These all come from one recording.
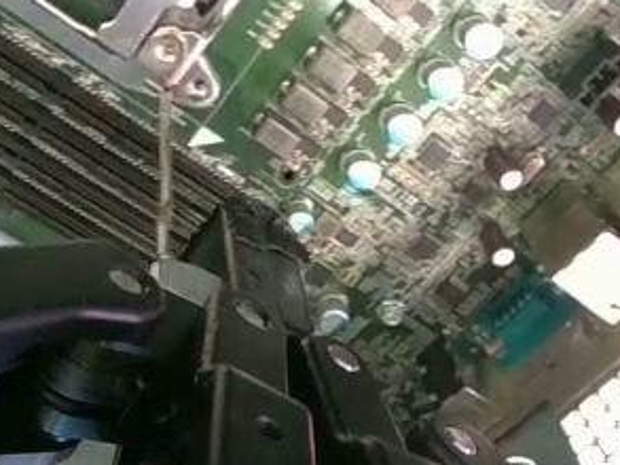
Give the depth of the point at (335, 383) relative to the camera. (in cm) 11.7
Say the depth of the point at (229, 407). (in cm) 9.0
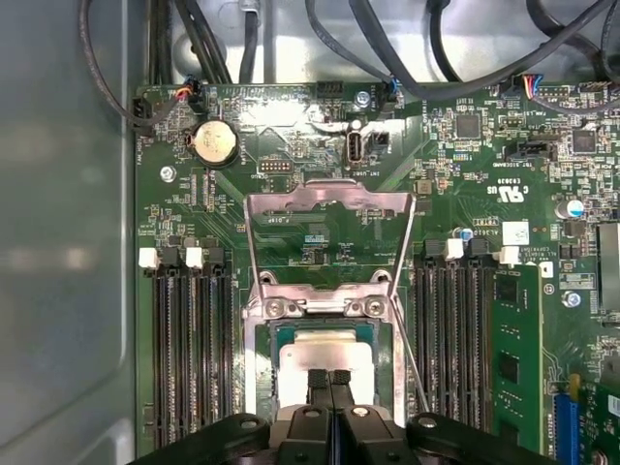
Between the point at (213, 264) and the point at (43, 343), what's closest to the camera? point at (43, 343)
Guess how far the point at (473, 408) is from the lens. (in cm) 18.0
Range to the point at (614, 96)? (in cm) 18.9
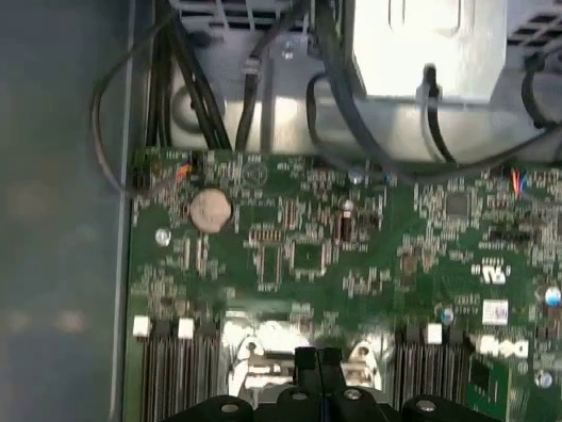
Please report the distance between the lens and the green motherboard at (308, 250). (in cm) 21.0
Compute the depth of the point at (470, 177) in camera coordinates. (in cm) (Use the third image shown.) 20.9
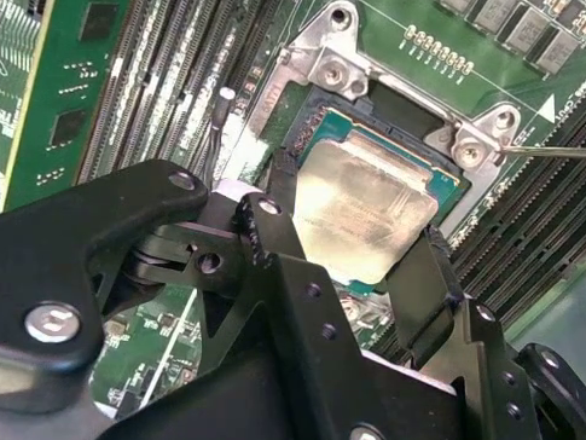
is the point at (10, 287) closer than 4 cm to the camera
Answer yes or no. no
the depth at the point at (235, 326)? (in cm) 9.6
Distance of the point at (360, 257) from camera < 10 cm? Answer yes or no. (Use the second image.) no
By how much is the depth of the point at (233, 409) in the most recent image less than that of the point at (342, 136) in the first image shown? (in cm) 15.1
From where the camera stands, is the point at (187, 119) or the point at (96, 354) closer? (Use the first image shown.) point at (96, 354)
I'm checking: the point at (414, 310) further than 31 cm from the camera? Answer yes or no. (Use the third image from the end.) no
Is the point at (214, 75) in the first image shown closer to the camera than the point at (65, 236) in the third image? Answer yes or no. no
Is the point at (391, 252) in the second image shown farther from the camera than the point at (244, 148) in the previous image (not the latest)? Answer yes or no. no
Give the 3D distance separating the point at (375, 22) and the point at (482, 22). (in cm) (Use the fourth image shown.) 2.8
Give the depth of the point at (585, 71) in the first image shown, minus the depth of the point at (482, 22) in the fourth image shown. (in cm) 9.0
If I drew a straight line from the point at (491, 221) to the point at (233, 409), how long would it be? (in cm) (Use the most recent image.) 11.9
